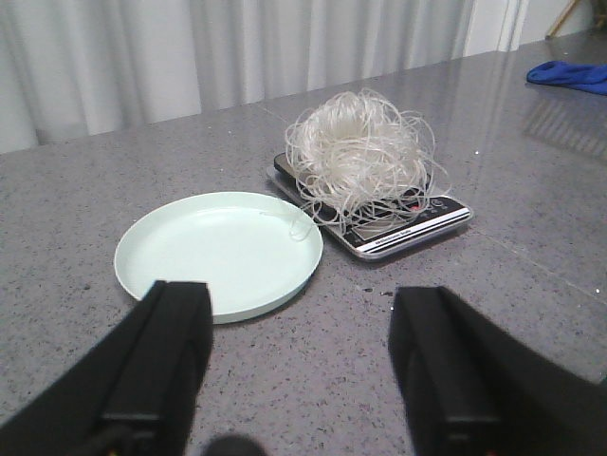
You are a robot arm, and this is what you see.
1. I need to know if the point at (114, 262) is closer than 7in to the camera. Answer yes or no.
no
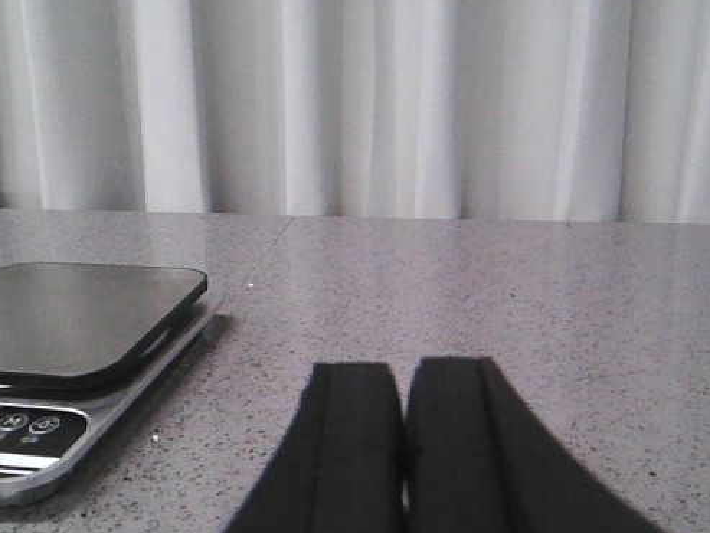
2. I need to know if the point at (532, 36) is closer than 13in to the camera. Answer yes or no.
no
